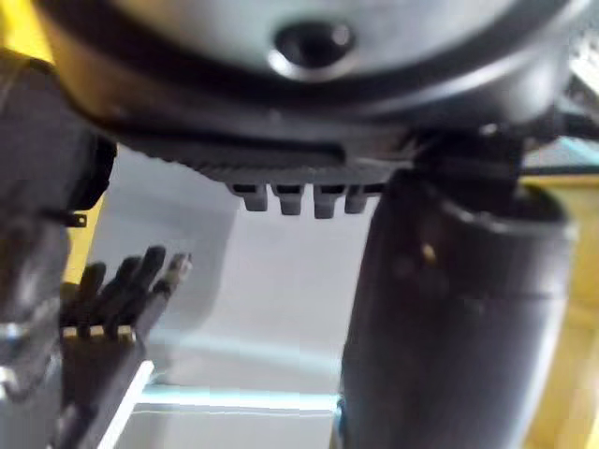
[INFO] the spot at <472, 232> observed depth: 4.2 cm
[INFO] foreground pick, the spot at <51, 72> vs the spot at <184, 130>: The spot at <184, 130>
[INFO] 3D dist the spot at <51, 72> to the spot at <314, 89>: 18.8 cm
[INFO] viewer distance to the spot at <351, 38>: 4.1 cm
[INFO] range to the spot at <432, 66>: 4.3 cm
